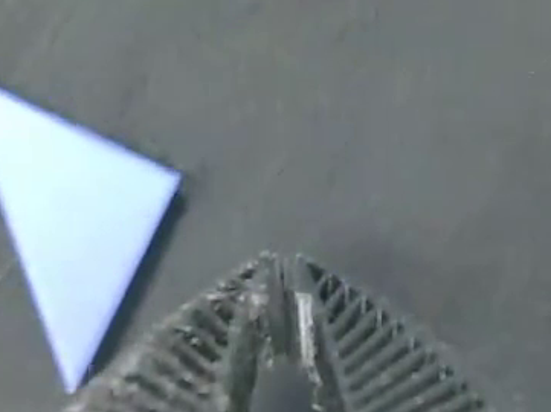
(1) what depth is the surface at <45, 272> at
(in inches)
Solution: 5.8
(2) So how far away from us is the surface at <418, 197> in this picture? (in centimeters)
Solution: 18.0
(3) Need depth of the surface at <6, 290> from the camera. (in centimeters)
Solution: 15.7
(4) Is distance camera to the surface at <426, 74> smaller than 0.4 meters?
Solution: Yes.
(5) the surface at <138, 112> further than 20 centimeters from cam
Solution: No.
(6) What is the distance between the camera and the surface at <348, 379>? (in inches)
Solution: 3.9
